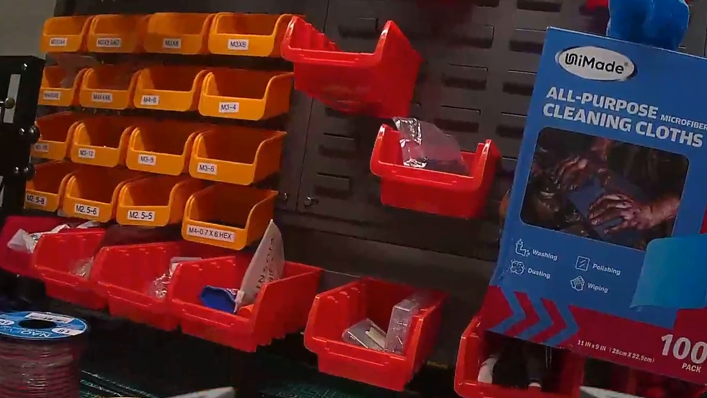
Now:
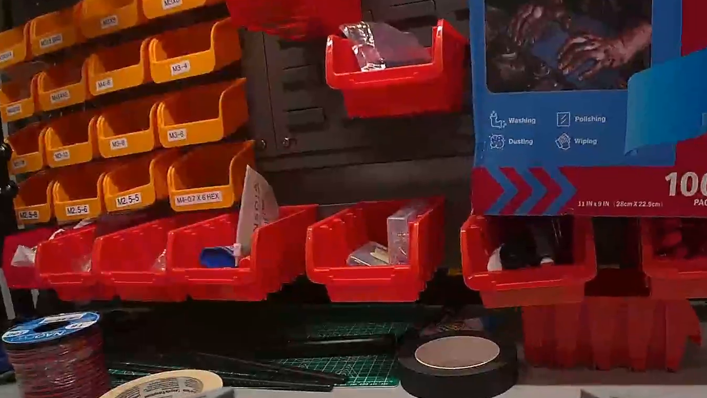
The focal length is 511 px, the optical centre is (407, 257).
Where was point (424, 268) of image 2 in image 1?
[416, 362]
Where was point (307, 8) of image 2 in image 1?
[366, 91]
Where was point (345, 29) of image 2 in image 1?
[398, 122]
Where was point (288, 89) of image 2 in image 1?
[323, 154]
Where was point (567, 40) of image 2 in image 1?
[602, 195]
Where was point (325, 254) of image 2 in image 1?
[325, 325]
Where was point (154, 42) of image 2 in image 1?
[210, 76]
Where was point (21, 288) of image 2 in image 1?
[10, 271]
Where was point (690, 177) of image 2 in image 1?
[684, 342]
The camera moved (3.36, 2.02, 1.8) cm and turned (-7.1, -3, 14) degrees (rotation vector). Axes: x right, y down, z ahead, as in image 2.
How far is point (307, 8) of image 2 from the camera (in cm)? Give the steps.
Same point in image 1: (366, 91)
Lens distortion: too large to triangulate
Estimated depth ≈ 45.6 cm
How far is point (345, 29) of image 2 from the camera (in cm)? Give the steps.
Same point in image 1: (398, 122)
Lens distortion: small
With the camera's turn undone = (398, 122) rotated by (7.1, 3, -14) degrees = (383, 56)
Parallax in x = 383 - 345 = 38 px
Pixels from centre = 383 - 407 = -24 px
Depth = (focal length · move right - pixels from centre · move ahead) / parallax = (511 · 3.36 - (-24) · 1.8) / 38 = (1716.96 - (-43.2)) / 38 = 1760.16 / 38 = 46.3 cm
